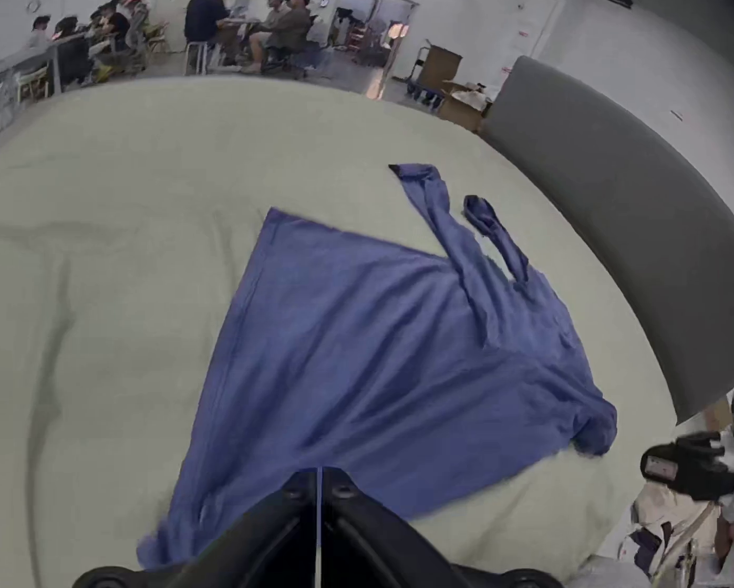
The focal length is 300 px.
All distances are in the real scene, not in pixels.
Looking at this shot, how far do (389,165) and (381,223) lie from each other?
8.99 inches

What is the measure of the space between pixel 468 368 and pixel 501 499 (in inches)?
5.54

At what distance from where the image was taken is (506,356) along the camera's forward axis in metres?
0.345

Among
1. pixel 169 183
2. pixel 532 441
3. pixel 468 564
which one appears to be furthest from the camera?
pixel 169 183

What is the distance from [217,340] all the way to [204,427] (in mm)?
77

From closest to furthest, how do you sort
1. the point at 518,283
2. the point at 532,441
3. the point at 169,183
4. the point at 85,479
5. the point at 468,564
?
the point at 85,479
the point at 468,564
the point at 532,441
the point at 169,183
the point at 518,283

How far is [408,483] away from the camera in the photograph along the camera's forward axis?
20.5cm

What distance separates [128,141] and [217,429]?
1.851ft

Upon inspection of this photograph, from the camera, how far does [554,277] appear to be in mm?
568

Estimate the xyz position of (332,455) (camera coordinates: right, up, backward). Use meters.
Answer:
(-0.023, -0.120, -0.200)

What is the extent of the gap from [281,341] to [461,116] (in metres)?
4.988

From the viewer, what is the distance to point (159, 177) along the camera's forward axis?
1.143 feet

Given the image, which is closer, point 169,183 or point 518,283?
point 169,183

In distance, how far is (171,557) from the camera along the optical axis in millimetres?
109

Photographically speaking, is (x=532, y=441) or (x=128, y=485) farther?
(x=532, y=441)

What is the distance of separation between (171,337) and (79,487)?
14.7 centimetres

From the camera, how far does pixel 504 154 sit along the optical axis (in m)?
1.243

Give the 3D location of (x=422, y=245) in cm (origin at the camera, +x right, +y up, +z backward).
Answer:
(8.0, 7.0, -43.1)

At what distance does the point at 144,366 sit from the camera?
0.188 m

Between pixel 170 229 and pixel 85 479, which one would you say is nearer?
pixel 85 479

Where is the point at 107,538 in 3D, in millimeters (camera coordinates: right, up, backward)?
(-167, -159, -97)

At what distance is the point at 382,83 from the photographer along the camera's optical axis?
5009mm

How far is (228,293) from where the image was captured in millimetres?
264
